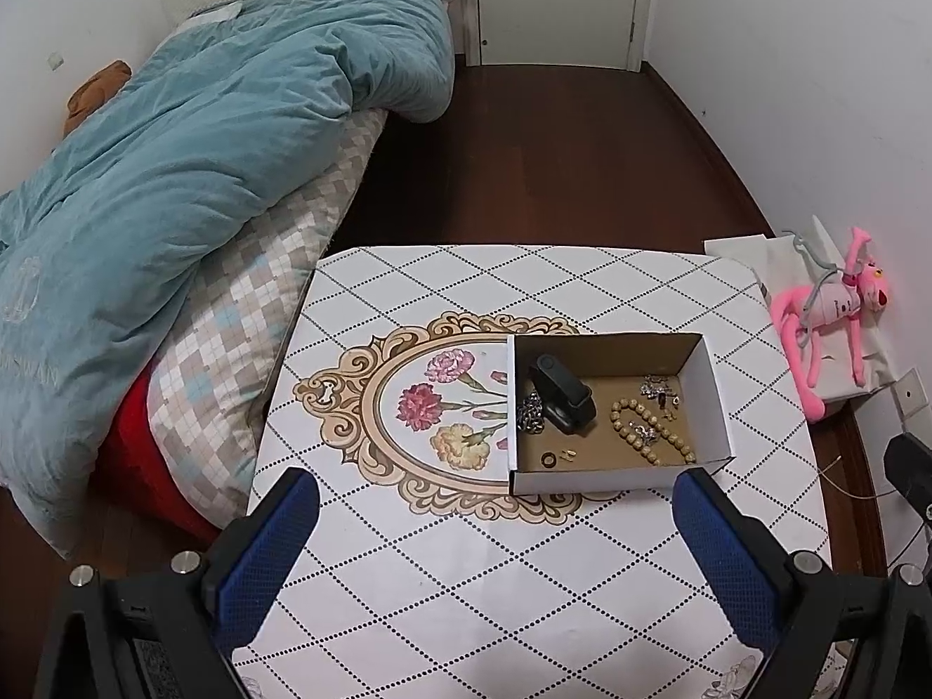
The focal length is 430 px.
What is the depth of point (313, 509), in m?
0.105
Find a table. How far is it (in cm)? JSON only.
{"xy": [489, 570], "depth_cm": 32.3}
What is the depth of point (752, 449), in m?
0.369
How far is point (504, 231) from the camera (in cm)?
121.2
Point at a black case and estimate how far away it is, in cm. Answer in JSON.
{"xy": [563, 395], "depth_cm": 36.0}
